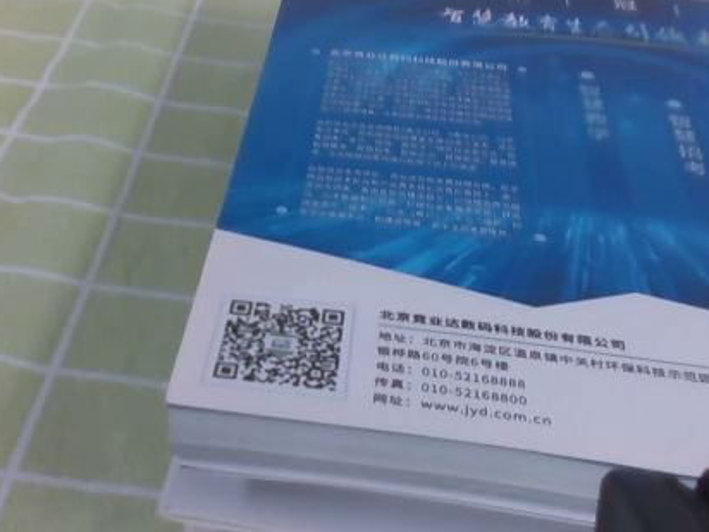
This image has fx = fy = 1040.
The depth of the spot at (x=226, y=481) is 24.1 cm.
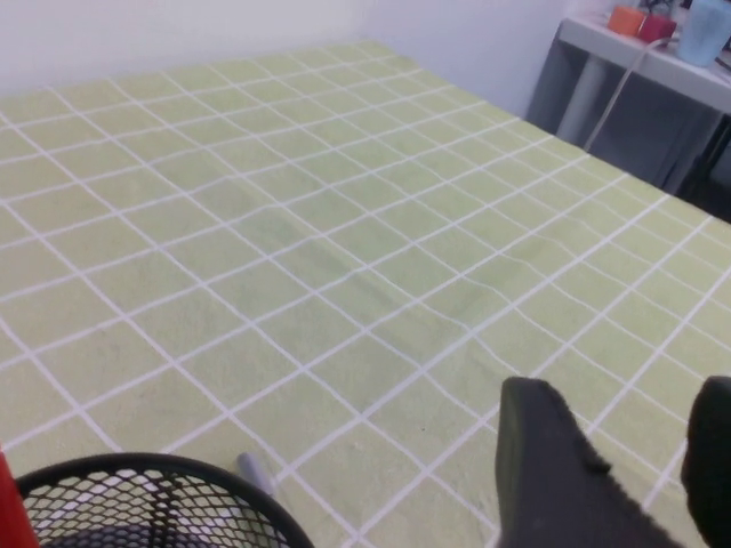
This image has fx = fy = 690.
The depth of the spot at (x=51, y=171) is 42.5 cm.
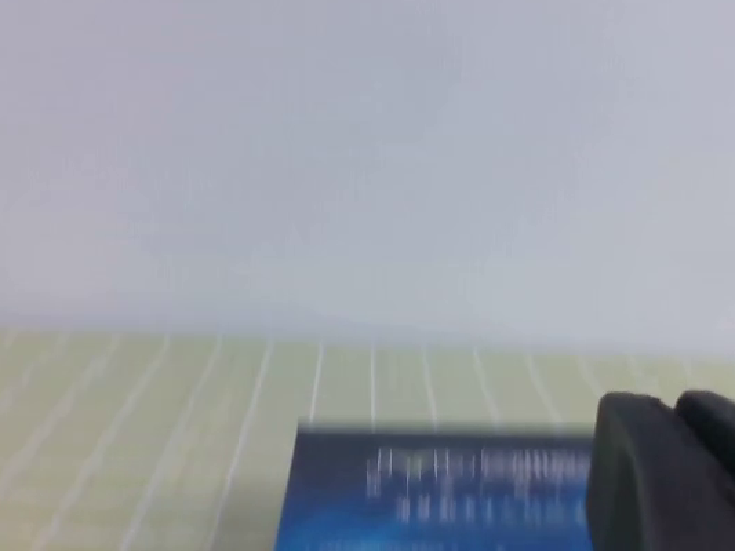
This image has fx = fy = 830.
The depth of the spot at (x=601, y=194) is 73.5 cm.
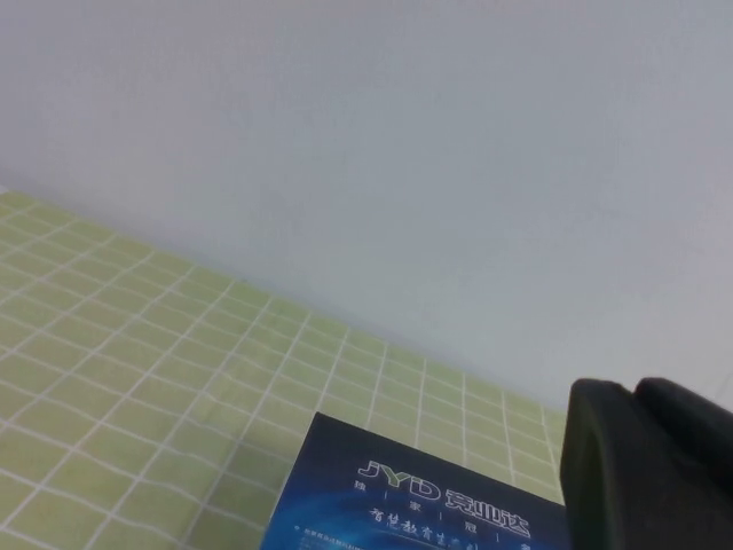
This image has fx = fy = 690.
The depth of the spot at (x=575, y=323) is 75.3 cm.
